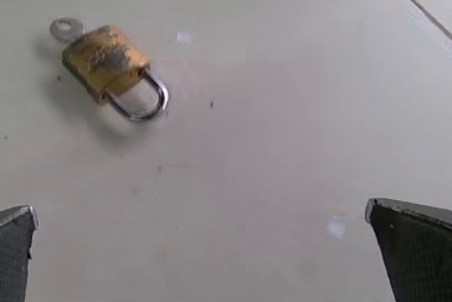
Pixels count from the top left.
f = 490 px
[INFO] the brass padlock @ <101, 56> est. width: 2.4 centimeters
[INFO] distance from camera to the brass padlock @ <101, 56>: 18.2 centimeters
